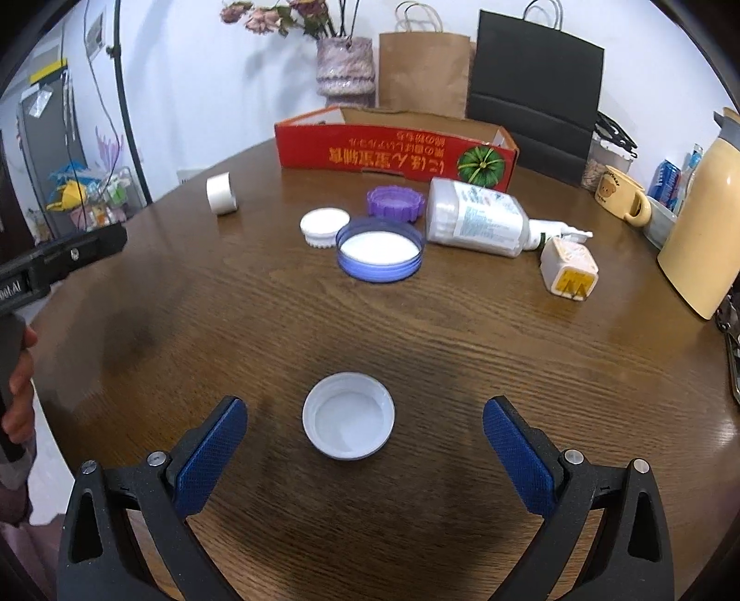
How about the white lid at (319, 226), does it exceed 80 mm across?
No
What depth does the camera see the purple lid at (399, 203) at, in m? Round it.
0.24 m
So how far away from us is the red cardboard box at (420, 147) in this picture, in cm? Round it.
29 cm
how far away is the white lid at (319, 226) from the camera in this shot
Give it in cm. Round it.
22 cm
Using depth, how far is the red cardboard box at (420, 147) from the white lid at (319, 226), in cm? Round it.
18 cm
